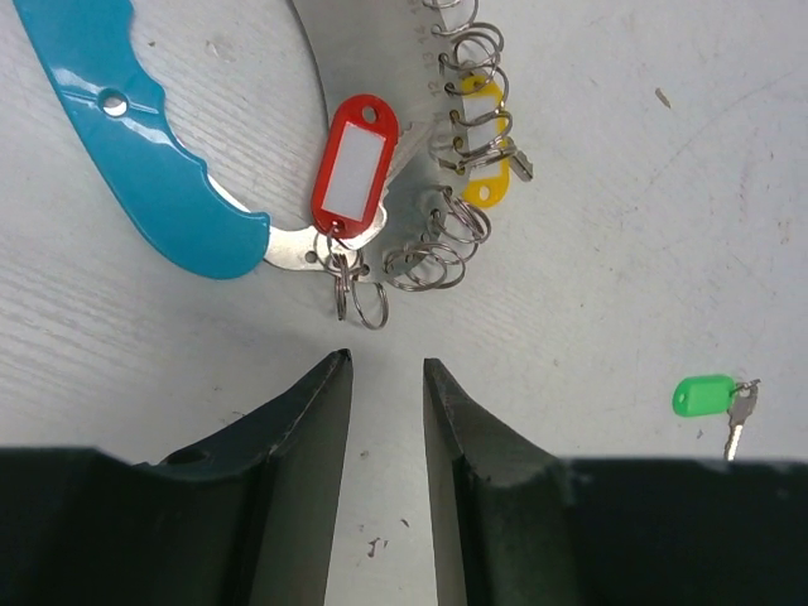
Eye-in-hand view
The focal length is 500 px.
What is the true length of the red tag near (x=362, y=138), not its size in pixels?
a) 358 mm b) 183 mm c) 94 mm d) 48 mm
d
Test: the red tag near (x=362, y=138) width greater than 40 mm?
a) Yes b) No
b
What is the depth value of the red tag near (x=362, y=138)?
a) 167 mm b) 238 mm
a
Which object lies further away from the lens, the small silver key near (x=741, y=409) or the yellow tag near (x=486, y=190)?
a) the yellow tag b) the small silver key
b
